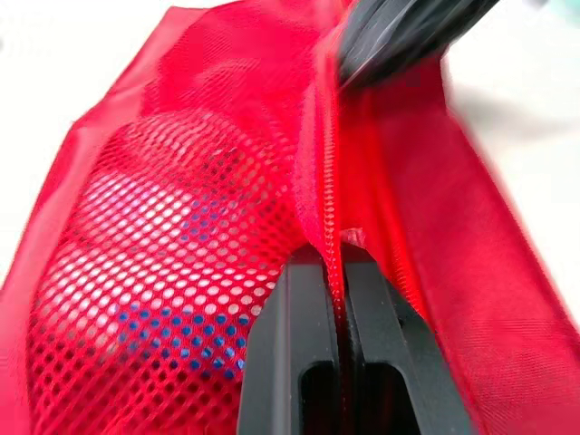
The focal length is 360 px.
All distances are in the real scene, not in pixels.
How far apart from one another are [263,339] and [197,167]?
7.4 centimetres

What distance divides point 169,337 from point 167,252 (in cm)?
2.4

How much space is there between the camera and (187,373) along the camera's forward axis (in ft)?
0.271

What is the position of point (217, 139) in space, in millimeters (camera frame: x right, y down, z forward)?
(-26, -28, 125)

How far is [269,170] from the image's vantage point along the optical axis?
114 millimetres

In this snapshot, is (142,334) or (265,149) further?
(265,149)

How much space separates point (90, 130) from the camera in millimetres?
150

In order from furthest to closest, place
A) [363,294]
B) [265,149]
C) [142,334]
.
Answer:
1. [265,149]
2. [142,334]
3. [363,294]

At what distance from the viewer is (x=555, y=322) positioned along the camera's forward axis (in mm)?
95

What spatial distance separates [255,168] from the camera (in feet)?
0.379

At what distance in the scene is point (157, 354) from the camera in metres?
0.085

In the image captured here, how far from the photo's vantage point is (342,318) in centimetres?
6.7

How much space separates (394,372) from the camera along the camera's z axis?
5.6 cm

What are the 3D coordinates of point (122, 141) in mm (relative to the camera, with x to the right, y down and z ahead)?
(-64, -29, 135)

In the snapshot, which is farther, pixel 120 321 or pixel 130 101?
pixel 130 101

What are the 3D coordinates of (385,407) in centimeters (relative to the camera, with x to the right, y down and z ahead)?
(1.5, 3.1, 5.8)

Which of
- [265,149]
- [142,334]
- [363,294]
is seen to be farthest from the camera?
[265,149]

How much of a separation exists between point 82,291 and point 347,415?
0.076 m

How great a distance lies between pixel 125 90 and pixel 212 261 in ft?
0.384

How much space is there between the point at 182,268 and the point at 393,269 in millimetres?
60

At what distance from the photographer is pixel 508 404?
0.087 meters

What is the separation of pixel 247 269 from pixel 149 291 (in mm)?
26
